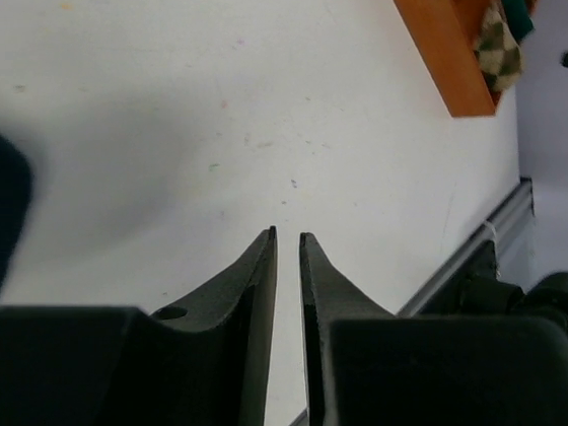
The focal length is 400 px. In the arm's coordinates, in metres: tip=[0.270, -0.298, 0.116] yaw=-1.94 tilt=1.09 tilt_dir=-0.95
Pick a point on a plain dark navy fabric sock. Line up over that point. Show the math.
Plain dark navy fabric sock: pixel (6, 174)
Spot straight below the gripper: (160, 216)
Gap right in the image ~ -0.072 m
Gap up in the image ~ 0.023 m
Image right, in the arm's axes = (cos(yaw), sin(yaw)) = (cos(-1.94), sin(-1.94)) = (-0.361, -0.933)
Image up, in the arm's axes = (-sin(yaw), cos(yaw)) = (0.933, -0.361)
Move = gap right * image right + gap up * image up = -0.072 * (-0.361, -0.933) + 0.023 * (0.933, -0.361) = (0.047, 0.059) m
Target = tip + move = (0.270, -0.298) + (0.047, 0.059) = (0.317, -0.239) m
Distance to move = sqrt(0.047**2 + 0.059**2) = 0.075 m
Lined up before the move (within 0.02 m)? 0.075 >= 0.02, so no
